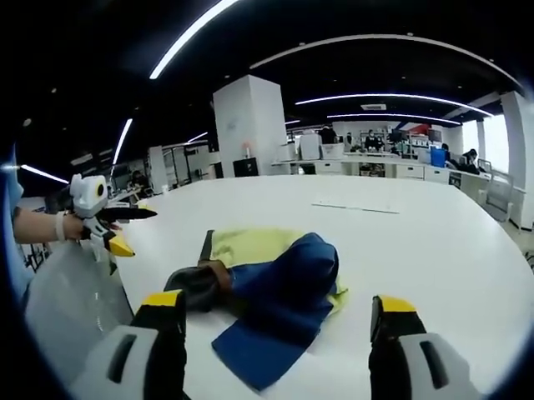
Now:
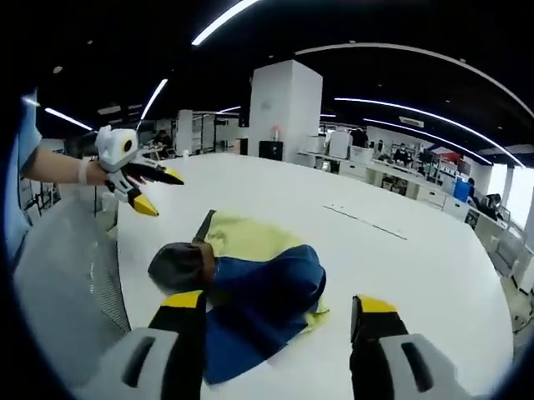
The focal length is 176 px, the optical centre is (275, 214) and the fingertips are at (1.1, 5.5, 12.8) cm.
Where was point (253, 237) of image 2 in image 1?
[258, 241]
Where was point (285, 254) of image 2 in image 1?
[293, 245]
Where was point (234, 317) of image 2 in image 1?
[261, 320]
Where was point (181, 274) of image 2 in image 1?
[197, 294]
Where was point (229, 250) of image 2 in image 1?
[237, 259]
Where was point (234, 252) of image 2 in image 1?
[244, 259]
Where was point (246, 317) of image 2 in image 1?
[273, 314]
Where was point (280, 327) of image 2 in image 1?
[308, 312]
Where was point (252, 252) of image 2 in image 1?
[261, 254]
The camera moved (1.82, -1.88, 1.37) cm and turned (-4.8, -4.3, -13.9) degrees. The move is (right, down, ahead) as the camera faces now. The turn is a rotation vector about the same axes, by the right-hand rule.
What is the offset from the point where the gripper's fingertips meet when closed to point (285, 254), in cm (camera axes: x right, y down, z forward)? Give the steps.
Same point in image 1: (293, 245)
Lens distortion: small
With the camera's turn undone = (293, 245) rotated by (4.8, 4.3, 13.9) degrees = (300, 235)
Shift in y = 235 - 254 = -19 px
Pixels from centre = 235 - 214 = 21 px
Depth = (focal length * move down - pixels from centre * move ahead) / shift = (176 * (-1.88) - 21 * 1.37) / (-19) = (-330.88 - 28.77) / (-19) = -359.65 / (-19) = 18.9 cm
Right of the camera = (x - centre x) * depth / focal length = (285 - 275) * 18.9 / 176 = 1.1 cm
Down from the camera = (y - centre y) * depth / focal length = (254 - 214) * 18.9 / 176 = 4.3 cm
Offset = (right, down, depth) - fingertips = (1.1, 4.3, 18.9) - (1.1, 5.5, 12.8) = (0.0, -1.2, 6.1) cm
Would closing now pinch that exact spot? no
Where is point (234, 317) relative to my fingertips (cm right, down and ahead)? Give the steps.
Same point in image 1: (261, 320)
Lens distortion: too large to triangulate
Depth by eye ~ 17.6 cm
Right of the camera ~ -4.8 cm
Down from the camera ~ 12.1 cm
Offset = (right, down, depth) - fingertips = (-4.8, 12.1, 17.6) - (1.1, 5.5, 12.8) = (-5.9, 6.6, 4.8) cm
Would closing now pinch that exact spot? no
